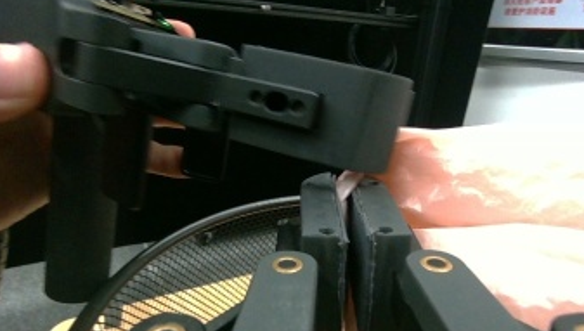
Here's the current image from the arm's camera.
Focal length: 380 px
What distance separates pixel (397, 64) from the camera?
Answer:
1.6 meters or so.
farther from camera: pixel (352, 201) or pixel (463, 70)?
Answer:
Pixel (463, 70), by depth.
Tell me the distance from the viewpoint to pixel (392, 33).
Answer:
1.6 meters, roughly.
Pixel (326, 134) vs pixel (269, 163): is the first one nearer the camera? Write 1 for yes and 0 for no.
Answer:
1
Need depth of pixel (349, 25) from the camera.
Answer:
Depth: 1.5 meters.
